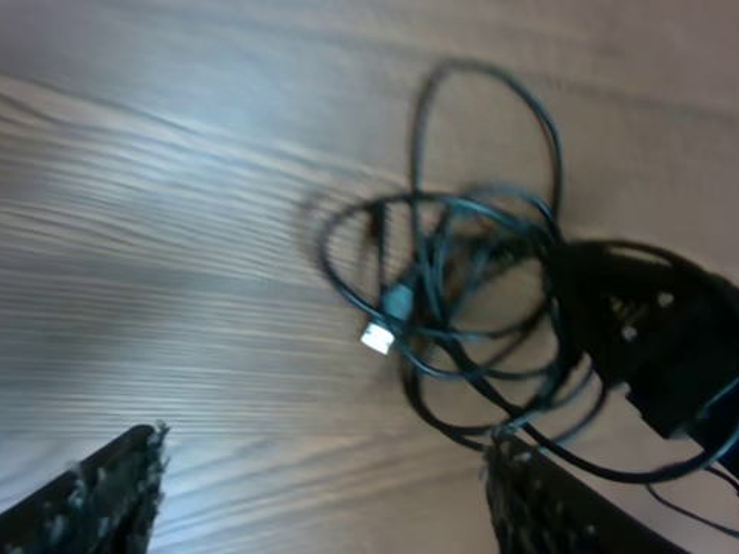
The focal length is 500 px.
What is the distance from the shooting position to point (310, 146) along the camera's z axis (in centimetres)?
26.2

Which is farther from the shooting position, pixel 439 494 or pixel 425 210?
pixel 439 494

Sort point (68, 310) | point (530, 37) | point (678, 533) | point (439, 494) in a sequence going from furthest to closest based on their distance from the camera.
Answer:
point (678, 533) > point (439, 494) > point (530, 37) > point (68, 310)

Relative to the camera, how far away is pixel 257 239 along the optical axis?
258mm

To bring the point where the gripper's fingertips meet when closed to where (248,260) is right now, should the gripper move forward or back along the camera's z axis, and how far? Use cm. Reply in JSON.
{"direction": "forward", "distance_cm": 16.3}

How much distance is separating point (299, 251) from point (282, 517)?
0.543 ft

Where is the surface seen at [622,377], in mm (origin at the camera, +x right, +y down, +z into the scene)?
(113, 45, 232)

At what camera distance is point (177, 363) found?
0.824 ft

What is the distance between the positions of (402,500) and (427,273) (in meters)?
0.16

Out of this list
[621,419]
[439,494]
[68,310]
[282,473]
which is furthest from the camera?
[621,419]

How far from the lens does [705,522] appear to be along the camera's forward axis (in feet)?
1.89

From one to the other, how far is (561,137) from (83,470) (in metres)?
0.35

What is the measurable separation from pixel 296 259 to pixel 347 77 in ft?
0.33

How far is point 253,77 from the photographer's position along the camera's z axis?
0.787ft

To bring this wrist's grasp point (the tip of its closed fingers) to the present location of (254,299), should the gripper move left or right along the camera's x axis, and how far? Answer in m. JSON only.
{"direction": "left", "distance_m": 0.053}

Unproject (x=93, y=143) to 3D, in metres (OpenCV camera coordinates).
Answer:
(-0.122, -0.059, 0.212)

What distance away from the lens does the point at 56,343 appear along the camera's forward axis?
22.1cm

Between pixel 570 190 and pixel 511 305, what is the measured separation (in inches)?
3.59

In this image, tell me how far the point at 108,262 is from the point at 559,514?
0.715ft

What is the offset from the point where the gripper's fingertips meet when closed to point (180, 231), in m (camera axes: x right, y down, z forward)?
(-0.084, -0.056, 0.143)

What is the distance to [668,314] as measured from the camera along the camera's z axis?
0.23 m

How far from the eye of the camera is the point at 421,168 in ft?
0.98

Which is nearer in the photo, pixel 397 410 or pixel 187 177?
pixel 187 177

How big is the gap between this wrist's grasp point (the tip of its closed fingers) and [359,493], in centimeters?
25.8

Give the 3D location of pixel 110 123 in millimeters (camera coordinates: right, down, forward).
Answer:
(-115, -68, 213)

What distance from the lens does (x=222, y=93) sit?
23.4 centimetres

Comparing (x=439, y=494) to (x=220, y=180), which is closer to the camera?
(x=220, y=180)
